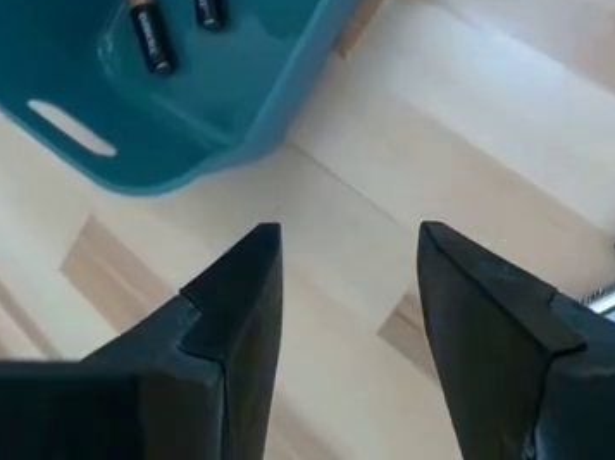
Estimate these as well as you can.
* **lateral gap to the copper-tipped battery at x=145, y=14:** Left 82 mm
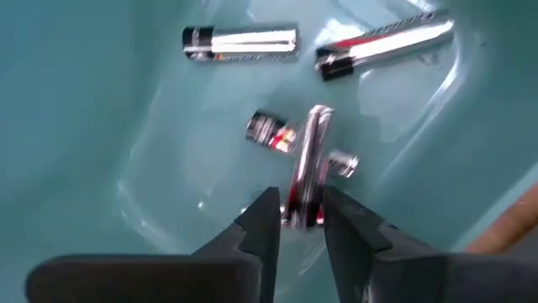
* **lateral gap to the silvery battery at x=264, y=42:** Left 14 mm
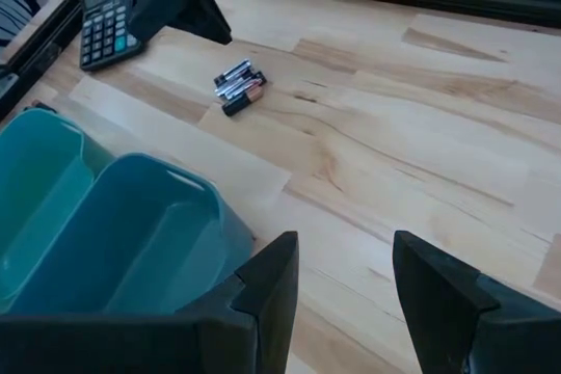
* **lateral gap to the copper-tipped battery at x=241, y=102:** Left 91 mm
